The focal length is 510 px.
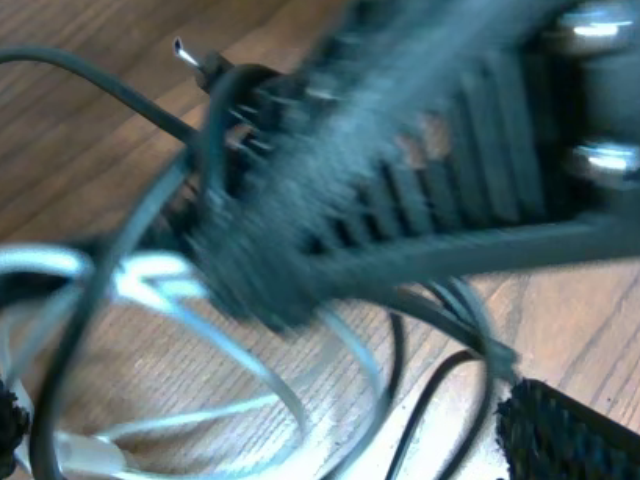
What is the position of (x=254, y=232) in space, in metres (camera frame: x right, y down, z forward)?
(-0.011, -0.001, 0.083)

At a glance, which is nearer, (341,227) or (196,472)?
(341,227)

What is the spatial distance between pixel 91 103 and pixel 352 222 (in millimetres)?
205

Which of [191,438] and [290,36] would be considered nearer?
[191,438]

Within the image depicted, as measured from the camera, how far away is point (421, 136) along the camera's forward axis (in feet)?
0.276

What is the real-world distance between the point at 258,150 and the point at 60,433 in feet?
0.625

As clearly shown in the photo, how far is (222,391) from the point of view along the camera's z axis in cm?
23.9

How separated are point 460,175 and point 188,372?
18.4 centimetres

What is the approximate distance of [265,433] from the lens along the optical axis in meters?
0.242

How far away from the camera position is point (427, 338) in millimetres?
279

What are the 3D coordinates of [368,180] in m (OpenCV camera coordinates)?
(0.008, -0.010, 0.085)

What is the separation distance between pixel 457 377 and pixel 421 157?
22.0 cm

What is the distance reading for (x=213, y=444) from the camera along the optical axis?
0.233 meters

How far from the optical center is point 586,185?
0.293ft

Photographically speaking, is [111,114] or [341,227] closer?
[341,227]

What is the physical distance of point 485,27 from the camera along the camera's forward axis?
0.074 meters

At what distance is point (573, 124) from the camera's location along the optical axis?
8.6 centimetres
